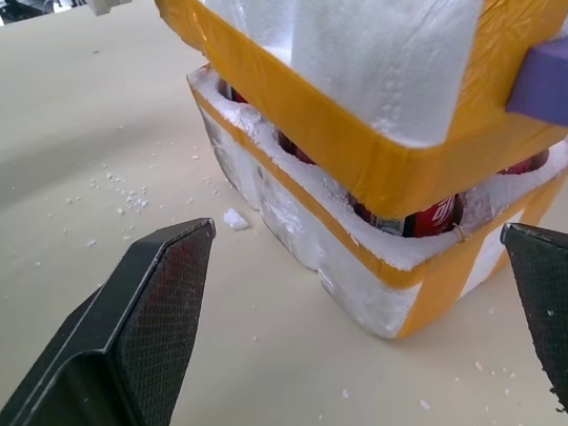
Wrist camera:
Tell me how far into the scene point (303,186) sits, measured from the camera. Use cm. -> approx. 24.1 centimetres
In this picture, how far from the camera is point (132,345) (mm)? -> approx. 62 millimetres
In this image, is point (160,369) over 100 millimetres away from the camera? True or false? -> false
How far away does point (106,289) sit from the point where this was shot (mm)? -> approx. 68 millimetres
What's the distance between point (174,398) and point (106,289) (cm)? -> approx. 2.5 centimetres
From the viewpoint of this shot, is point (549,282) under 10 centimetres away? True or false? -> true
